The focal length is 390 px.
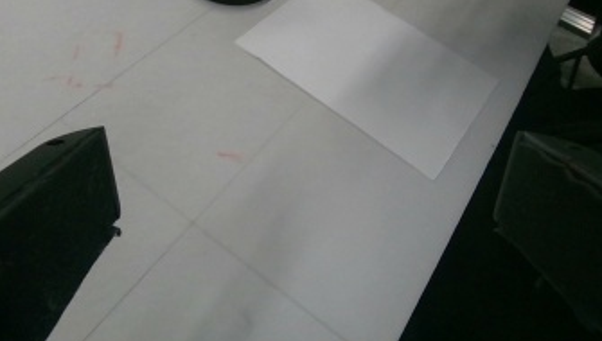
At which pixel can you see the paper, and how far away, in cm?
[367,72], 25.5 cm

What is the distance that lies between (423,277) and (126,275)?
5.47 inches

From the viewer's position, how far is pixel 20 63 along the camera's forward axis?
0.21m

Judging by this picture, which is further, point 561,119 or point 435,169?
point 561,119

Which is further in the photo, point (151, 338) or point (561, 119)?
point (561, 119)

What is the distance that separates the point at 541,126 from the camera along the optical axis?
278 mm

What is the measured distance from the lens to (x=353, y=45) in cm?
26.5

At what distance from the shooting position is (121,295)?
162 mm

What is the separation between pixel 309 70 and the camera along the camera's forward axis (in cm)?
24.6

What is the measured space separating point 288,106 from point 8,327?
0.19 metres

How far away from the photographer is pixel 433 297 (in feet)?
0.67

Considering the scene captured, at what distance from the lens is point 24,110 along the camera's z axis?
0.20 m

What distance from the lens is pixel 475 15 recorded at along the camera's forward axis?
0.31 meters

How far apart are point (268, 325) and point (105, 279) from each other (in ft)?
0.24

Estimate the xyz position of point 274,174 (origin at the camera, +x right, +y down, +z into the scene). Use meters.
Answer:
(-0.014, 0.002, 0.205)

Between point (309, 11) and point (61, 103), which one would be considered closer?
point (61, 103)

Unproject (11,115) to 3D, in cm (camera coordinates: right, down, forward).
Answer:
(-14.9, -2.8, 19.2)

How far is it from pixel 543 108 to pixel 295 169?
205mm
